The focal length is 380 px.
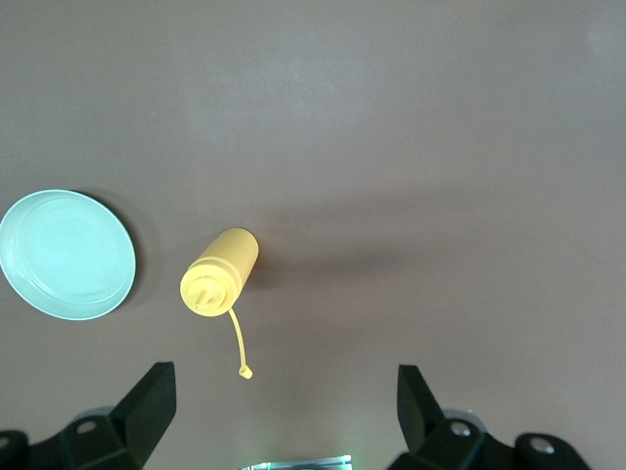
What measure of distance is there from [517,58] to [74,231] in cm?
67.1

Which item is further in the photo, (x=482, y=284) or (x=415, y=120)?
(x=482, y=284)

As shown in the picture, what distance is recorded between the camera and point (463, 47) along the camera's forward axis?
19.63 inches

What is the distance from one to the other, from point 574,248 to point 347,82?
1.381 ft

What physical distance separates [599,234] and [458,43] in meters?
0.353

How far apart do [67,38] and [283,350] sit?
53.7 centimetres

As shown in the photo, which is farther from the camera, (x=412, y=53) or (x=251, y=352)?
(x=251, y=352)

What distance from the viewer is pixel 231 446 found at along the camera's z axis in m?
0.662

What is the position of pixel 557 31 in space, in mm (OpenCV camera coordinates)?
(318, -270, 494)

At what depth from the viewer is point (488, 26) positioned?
1.616 ft

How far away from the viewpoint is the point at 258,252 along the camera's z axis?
57.1 centimetres

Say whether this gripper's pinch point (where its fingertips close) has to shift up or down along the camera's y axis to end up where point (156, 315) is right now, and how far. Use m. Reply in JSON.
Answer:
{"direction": "down", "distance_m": 0.065}

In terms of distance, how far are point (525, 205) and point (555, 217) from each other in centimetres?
5.1

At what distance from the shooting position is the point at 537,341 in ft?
2.003

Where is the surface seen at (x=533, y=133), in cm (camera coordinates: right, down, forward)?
(30.6, -14.5, 52.7)

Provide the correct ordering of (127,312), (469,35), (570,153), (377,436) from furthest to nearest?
(377,436) > (127,312) > (570,153) > (469,35)

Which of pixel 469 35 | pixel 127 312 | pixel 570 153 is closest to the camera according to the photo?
pixel 469 35

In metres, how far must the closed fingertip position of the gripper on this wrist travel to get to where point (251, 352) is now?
0.478

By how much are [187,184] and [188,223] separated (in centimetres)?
5.8

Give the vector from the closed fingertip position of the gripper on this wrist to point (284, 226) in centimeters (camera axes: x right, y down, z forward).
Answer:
(-3.5, -7.5, 39.7)

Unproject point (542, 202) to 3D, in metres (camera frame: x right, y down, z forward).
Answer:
(0.333, -0.051, 0.552)

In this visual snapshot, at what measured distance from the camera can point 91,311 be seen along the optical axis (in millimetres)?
576

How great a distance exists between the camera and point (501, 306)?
1.951ft

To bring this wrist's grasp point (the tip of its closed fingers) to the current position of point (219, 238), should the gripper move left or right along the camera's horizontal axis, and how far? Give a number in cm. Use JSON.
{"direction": "left", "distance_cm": 12.0}

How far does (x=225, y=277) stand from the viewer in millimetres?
409

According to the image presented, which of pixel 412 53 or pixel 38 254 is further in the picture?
pixel 38 254

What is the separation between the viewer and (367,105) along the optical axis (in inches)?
20.35
